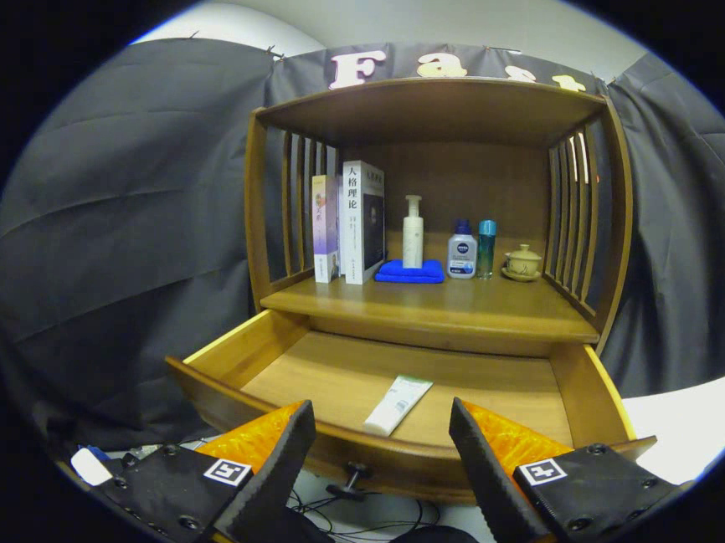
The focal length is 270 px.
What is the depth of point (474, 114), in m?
0.367
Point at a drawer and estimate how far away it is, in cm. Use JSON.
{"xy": [279, 362], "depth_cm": 43.4}
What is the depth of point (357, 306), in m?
0.408
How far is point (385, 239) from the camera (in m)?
0.682
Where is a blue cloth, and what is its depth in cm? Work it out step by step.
Pixel: (428, 274)
Endpoints: (377, 271), (442, 271)
Apparent size = 442 - 377 = 65 px
Real size ≈ 12.7 cm
Depth = focal length × real size / apparent size = 270 × 12.7 / 65 = 52.8 cm
